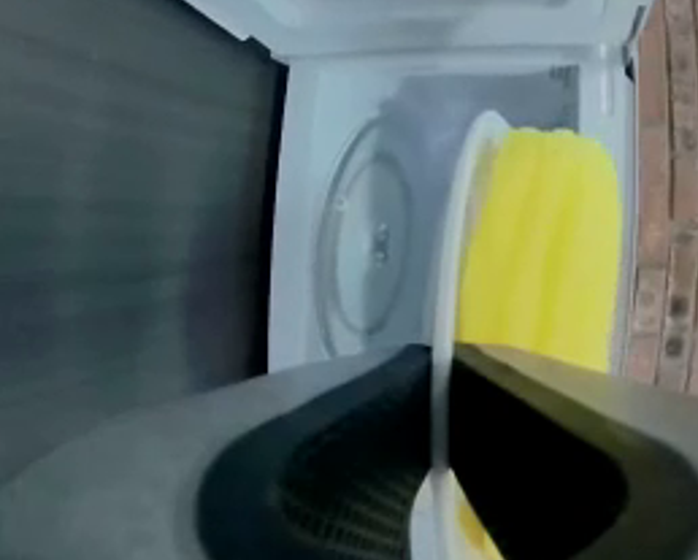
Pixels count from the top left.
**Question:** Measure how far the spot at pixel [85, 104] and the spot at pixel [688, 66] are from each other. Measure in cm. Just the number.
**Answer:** 80.4

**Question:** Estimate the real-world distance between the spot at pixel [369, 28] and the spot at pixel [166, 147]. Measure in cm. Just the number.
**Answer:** 13.7

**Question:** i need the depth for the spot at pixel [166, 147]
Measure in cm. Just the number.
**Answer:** 22.6

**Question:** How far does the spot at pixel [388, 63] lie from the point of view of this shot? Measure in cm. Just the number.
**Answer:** 24.4

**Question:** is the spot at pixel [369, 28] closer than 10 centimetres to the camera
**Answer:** no

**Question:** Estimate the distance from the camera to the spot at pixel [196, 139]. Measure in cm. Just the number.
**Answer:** 24.2

